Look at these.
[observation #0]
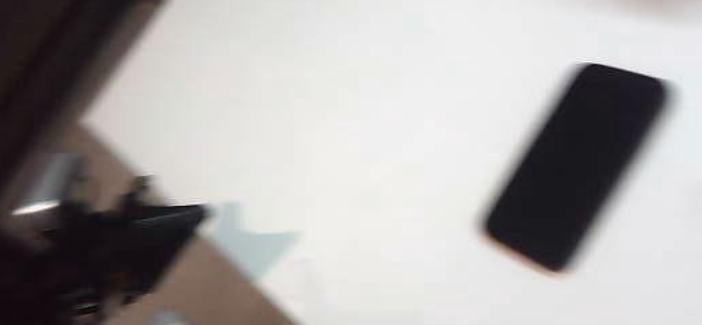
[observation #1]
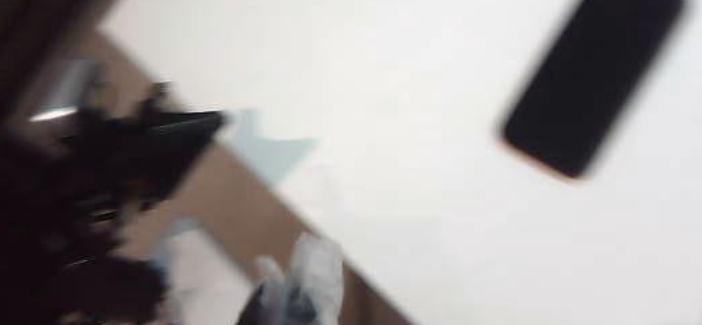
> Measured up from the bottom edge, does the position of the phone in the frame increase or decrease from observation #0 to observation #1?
Increase.
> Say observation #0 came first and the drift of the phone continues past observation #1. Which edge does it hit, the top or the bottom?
The top.
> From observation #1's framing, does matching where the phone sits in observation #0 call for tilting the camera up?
Yes.
